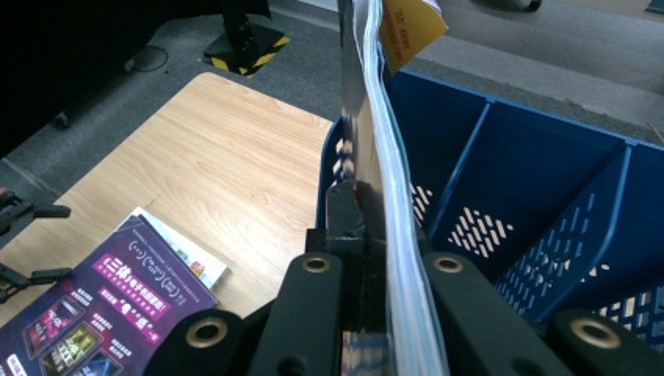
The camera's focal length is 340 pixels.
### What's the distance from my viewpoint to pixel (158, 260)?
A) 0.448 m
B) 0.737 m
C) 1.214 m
A) 0.448 m

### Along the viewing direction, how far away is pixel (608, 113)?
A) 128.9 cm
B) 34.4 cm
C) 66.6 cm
A) 128.9 cm

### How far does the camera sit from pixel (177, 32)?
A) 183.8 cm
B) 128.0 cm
A) 183.8 cm

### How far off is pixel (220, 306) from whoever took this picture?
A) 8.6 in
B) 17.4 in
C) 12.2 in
B) 17.4 in

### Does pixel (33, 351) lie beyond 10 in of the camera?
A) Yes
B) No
A) Yes

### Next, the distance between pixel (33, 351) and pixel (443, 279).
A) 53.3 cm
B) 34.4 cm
A) 53.3 cm

